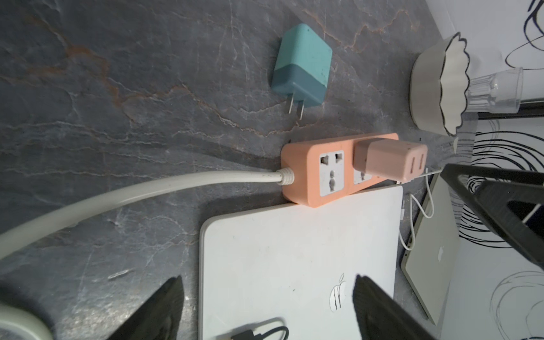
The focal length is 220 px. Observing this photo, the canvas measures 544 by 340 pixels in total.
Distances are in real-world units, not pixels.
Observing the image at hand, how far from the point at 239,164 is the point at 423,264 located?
43.8cm

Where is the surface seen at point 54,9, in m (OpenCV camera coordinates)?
(-0.100, -0.069, 0.094)

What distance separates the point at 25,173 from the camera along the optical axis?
0.095 metres

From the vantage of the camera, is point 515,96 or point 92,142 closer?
point 92,142

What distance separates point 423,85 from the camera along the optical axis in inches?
12.21

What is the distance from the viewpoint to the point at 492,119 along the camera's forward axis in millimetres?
663

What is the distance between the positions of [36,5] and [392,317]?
182 millimetres

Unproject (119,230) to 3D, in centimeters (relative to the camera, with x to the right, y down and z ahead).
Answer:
(-8.6, 3.2, 12.0)

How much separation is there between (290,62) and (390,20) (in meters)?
0.216

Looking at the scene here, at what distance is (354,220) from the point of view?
248 mm

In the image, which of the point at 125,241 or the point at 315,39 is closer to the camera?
the point at 125,241

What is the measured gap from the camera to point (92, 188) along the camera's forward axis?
11.1 centimetres

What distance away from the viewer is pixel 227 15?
14.5cm

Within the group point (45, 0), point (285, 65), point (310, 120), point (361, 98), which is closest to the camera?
point (45, 0)

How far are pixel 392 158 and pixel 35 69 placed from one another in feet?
0.726

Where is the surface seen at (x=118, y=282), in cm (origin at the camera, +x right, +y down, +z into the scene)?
(-8.9, 6.0, 12.3)

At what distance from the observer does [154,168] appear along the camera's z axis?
0.128 meters

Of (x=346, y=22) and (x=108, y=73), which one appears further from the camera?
(x=346, y=22)

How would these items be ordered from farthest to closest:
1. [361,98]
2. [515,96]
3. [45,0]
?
[515,96]
[361,98]
[45,0]

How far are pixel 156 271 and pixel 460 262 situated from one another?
83.6 centimetres

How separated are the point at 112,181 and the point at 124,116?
0.110ft

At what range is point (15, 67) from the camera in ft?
0.294

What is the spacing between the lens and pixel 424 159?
0.613 feet
